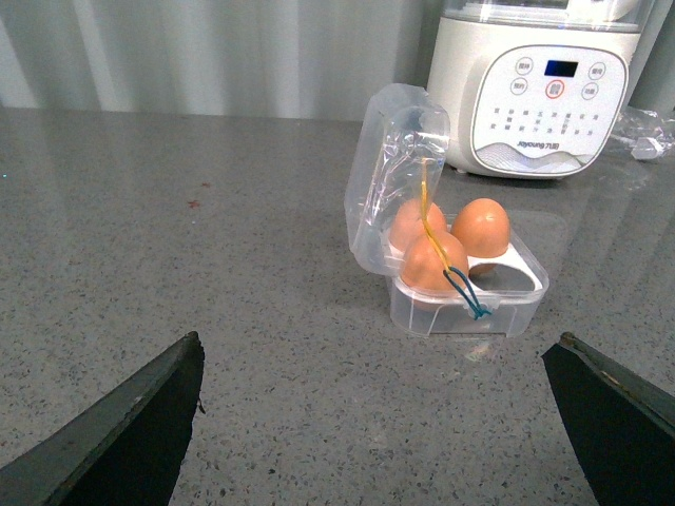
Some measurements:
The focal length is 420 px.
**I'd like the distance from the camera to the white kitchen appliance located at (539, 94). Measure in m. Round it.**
0.43 m

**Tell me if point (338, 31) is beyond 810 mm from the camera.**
no

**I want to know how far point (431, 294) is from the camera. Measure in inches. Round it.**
10 in

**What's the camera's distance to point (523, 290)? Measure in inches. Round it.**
11 in

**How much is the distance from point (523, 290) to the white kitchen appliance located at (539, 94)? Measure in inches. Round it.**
10 in

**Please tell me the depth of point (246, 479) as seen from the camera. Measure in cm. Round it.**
18 cm

